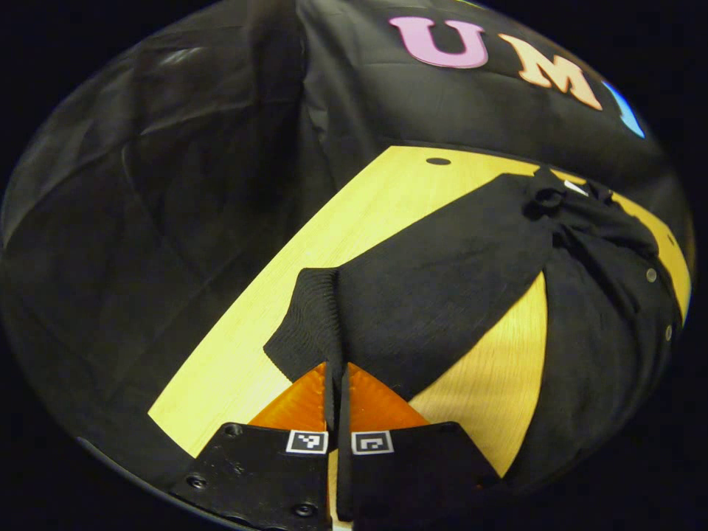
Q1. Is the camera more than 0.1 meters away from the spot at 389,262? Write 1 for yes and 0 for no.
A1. 1

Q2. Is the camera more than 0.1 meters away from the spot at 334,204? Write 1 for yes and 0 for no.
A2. 1

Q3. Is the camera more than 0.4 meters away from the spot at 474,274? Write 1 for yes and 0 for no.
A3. 0

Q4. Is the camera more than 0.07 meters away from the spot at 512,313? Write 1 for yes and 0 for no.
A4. 1

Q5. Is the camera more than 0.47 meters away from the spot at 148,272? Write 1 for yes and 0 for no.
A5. 0

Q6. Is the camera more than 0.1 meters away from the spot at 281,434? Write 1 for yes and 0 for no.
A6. 0

